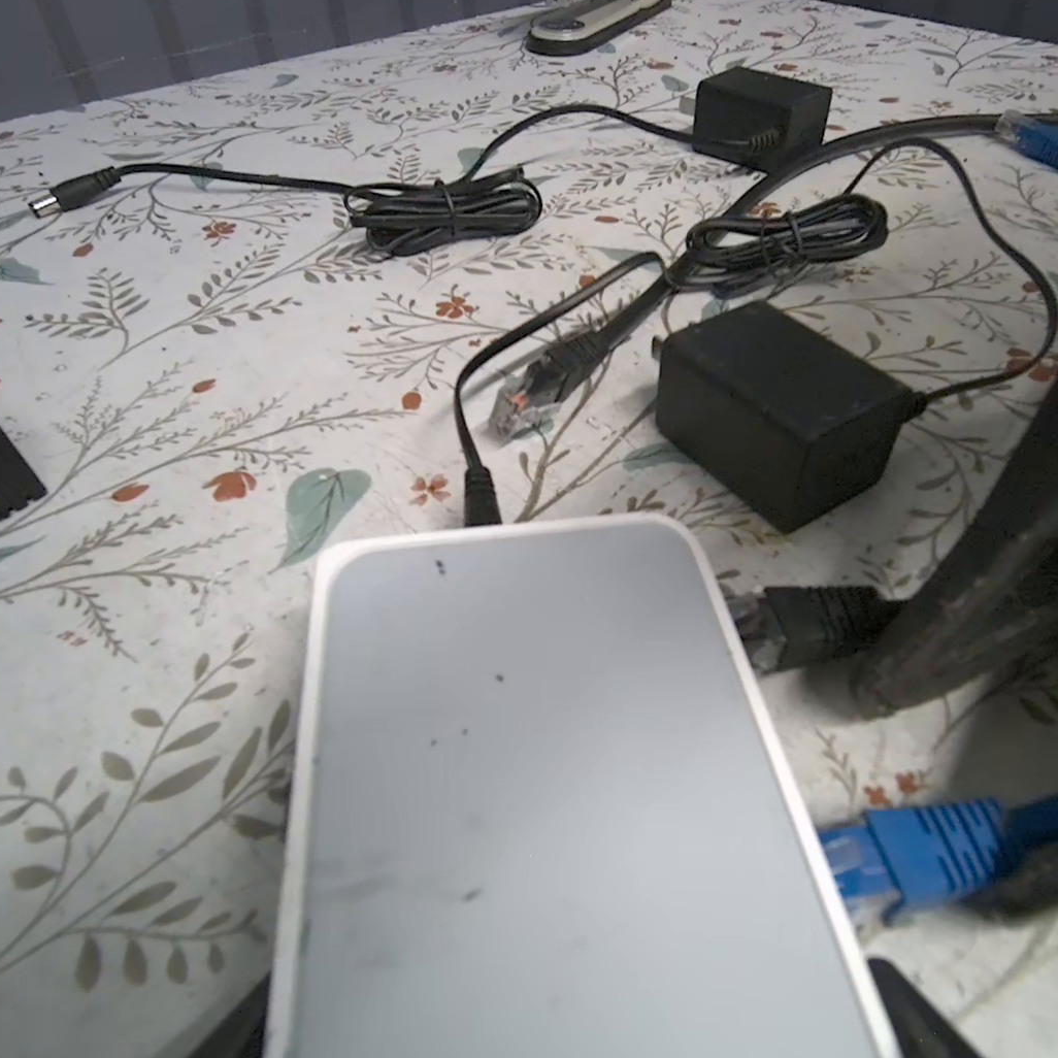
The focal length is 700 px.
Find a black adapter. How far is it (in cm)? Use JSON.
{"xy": [789, 418], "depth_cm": 15.0}
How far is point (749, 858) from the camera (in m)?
0.090
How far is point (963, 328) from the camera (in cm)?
22.2
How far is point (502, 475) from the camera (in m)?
0.177
